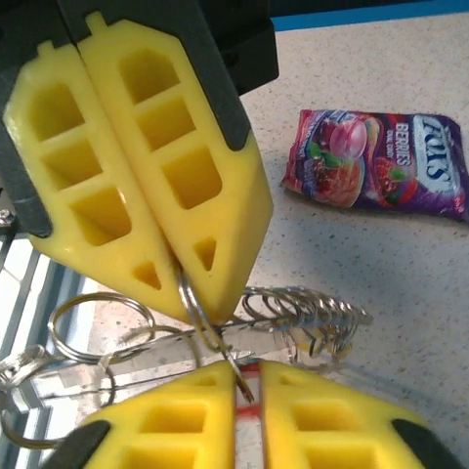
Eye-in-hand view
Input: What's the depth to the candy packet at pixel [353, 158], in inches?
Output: roughly 13.0 in
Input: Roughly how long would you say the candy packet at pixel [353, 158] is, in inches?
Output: roughly 6.1 in
